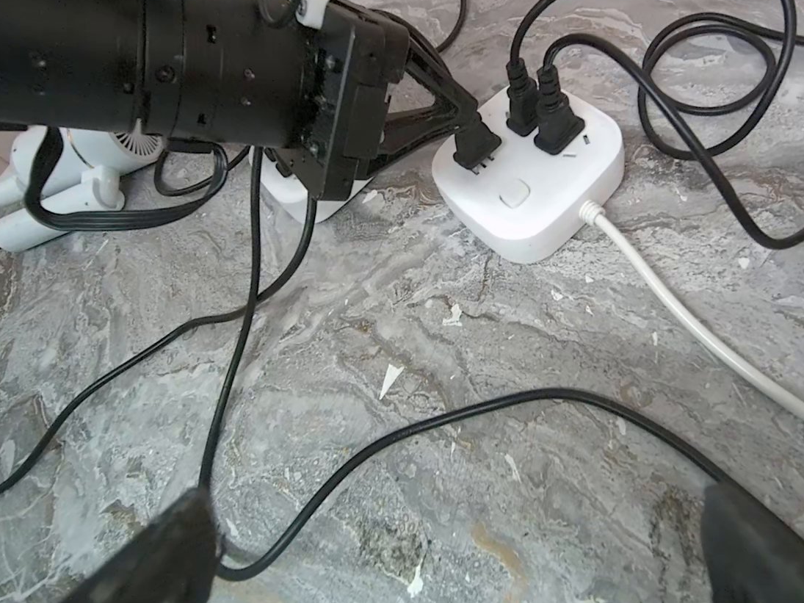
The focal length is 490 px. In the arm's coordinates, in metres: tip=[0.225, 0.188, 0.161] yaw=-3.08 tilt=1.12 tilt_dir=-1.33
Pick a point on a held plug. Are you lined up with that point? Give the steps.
Held plug: pixel (474, 142)
Where the gripper would land if lowered straight down: (583, 570)
Offset right in the picture ≈ -0.028 m
Offset up in the picture ≈ 0.195 m
Picture right, in the arm's axes = (cos(yaw), sin(yaw)) = (cos(-3.08), sin(-3.08)) = (-0.998, -0.062)
Picture up, in the arm's axes = (-sin(yaw), cos(yaw)) = (0.062, -0.998)
Move = offset right × picture right + offset up × picture up = -0.028 × (-0.998, -0.062) + 0.195 × (0.062, -0.998) = (0.040, -0.193) m
Target = tip + move = (0.225, 0.188) + (0.040, -0.193) = (0.265, -0.005) m
Length of the move = √(0.040² + (-0.193)²) = 0.197 m
Lined up (within 0.02 m)? 0.197 ≥ 0.02, so no
